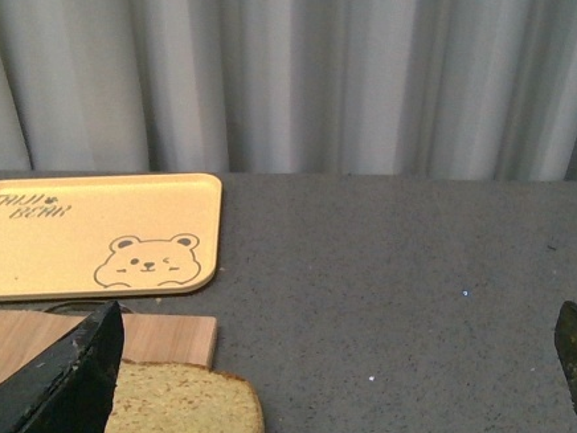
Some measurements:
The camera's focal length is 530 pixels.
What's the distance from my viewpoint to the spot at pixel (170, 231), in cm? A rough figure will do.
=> 60 centimetres.
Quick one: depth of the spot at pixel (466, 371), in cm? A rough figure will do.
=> 43 centimetres from the camera.
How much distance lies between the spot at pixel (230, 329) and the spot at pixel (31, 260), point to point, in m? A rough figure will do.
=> Roughly 0.24 metres.
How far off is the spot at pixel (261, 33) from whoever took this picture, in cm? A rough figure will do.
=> 66 centimetres, roughly.
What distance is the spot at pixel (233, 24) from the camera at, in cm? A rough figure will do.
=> I'd say 66 centimetres.
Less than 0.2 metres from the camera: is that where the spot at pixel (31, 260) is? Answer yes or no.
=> no
